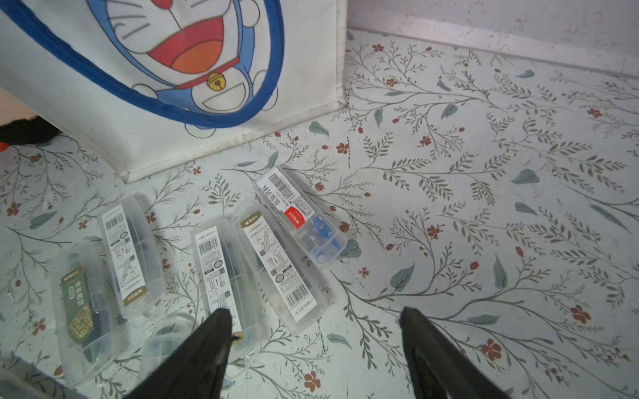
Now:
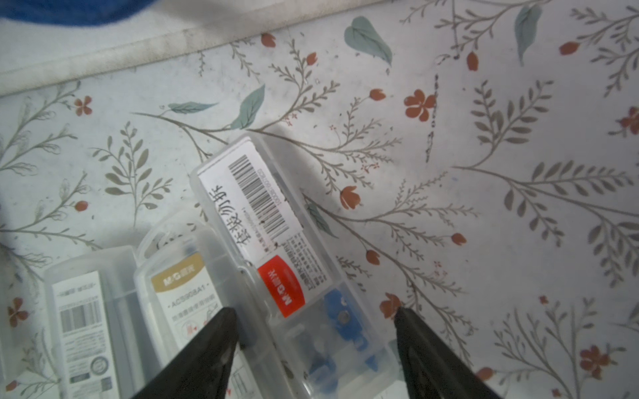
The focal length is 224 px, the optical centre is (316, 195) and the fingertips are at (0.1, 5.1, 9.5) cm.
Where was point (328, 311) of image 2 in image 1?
[314, 224]
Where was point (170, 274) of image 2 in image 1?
[248, 220]
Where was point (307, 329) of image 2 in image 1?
[307, 232]
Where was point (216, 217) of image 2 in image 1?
[265, 197]
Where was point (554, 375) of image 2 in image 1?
[419, 241]
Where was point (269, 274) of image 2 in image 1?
[289, 213]
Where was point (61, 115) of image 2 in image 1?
[186, 175]
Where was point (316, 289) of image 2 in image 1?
[309, 215]
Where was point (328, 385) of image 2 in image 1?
[319, 255]
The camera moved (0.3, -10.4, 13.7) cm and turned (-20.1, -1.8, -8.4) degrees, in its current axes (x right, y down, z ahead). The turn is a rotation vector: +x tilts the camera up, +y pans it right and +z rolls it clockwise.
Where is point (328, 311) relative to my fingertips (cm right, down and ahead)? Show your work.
In image 1: (314, 224)
Lens distortion: small
Corrected for the turn = (314, 224) rotated by (20.1, 1.8, 8.4) degrees = (323, 145)
Disparity in y = 145 - 311 = -166 px
Pixels from centre = 145 - 195 = -50 px
Depth = (focal length × move down - pixels from centre × move ahead) / disparity = (224 × (-10.4) - (-50) × 13.7) / (-166) = (-2329.6 - (-685)) / (-166) = -1644.6 / (-166) = 9.9 cm
Right of the camera ≈ 0.5 cm
Down from the camera ≈ 4.8 cm
From the fingertips = (right, down, depth) - fingertips = (0.5, 4.8, 9.9) - (0.1, 5.1, 9.5) = (0.4, -0.3, 0.4) cm
If I closed now, would that point be between the fingertips? yes
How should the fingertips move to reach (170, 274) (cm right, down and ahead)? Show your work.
In image 1: (248, 220)
Lens distortion: small
Corrected for the turn = (248, 220) rotated by (20.1, 1.8, 8.4) degrees = (257, 131)
Disparity in y = 131 - 274 = -143 px
Pixels from centre = 131 - 195 = -64 px
Depth = (focal length × move down - pixels from centre × move ahead) / disparity = (224 × (-10.4) - (-64) × 13.7) / (-143) = (-2329.6 - (-876.8)) / (-143) = -1452.8 / (-143) = 10.2 cm
Right of the camera ≈ -6.7 cm
Down from the camera ≈ 3.3 cm
From the fingertips = (right, down, depth) - fingertips = (-6.7, 3.3, 10.2) - (0.1, 5.1, 9.5) = (-6.8, -1.8, 0.7) cm
If I closed now, would that point be between the fingertips? no
